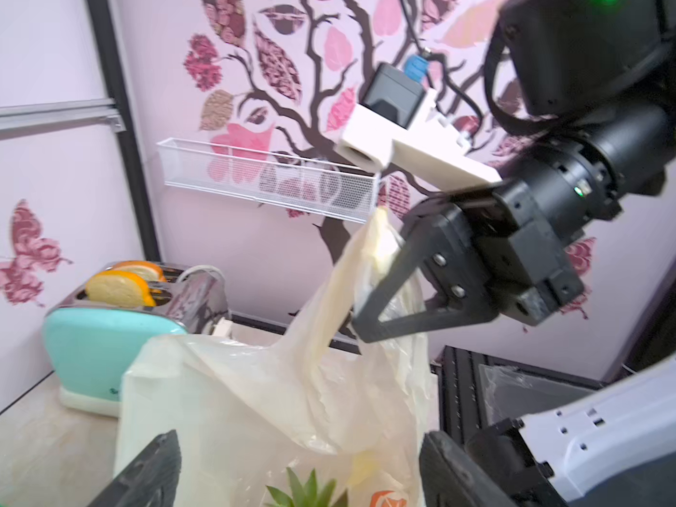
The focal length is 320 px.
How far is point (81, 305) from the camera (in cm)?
47.5
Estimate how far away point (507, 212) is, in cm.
15.6
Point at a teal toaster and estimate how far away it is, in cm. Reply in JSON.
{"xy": [96, 336], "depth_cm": 47.1}
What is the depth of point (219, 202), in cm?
72.6
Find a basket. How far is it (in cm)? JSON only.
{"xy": [321, 187], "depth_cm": 61.9}
